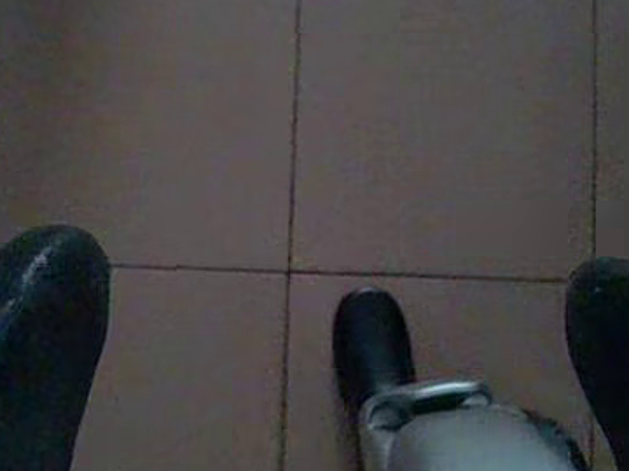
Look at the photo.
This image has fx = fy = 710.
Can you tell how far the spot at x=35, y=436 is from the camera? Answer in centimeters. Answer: I'd say 7.5 cm.
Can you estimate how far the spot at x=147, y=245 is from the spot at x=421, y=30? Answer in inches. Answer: roughly 13.2 in
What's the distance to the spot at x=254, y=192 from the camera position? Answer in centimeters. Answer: 67.6 cm from the camera.
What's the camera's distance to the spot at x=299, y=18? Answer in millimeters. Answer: Looks like 689 mm.
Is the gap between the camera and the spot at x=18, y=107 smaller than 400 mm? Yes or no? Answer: No.
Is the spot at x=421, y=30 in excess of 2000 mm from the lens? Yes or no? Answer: No.
